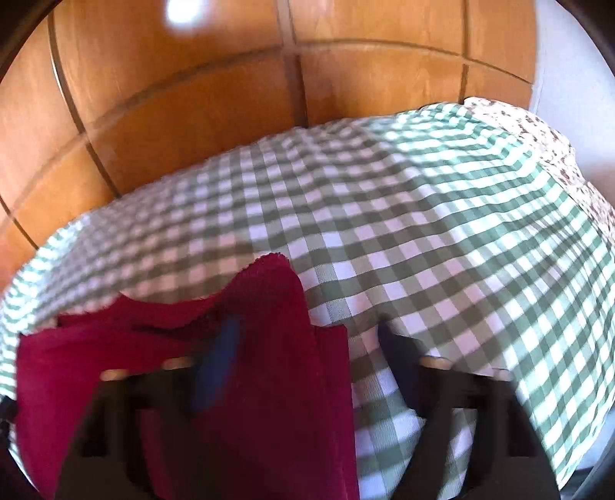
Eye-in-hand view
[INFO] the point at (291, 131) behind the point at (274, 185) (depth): 79 millimeters
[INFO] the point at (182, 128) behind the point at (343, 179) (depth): 81 millimeters
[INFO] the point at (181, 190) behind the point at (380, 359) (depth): 130 millimeters
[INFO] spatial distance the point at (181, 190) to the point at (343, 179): 194 millimeters
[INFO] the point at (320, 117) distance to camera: 375 millimeters
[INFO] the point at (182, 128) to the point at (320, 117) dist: 244 millimeters
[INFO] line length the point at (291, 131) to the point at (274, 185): 136 millimeters
